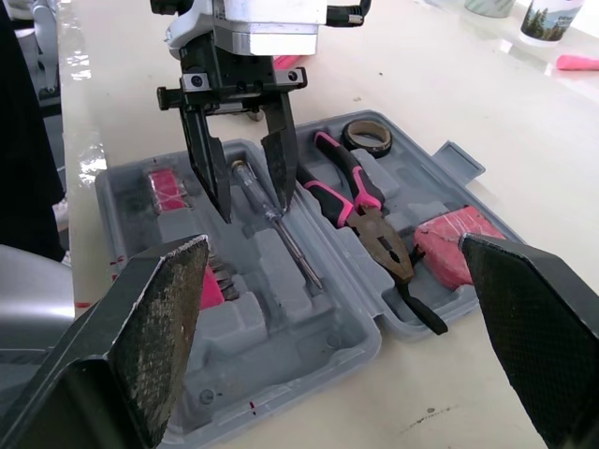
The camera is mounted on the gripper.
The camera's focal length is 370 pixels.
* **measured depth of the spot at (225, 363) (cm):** 18.6
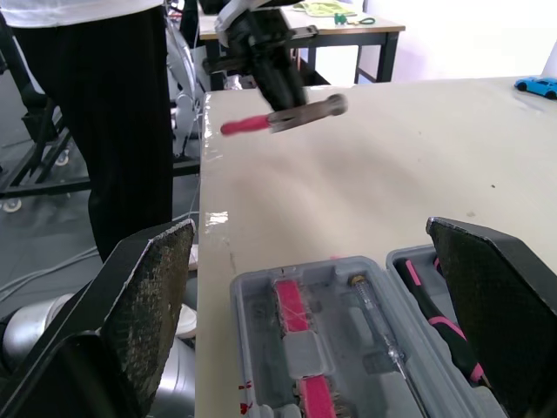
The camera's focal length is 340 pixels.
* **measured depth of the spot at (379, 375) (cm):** 21.2
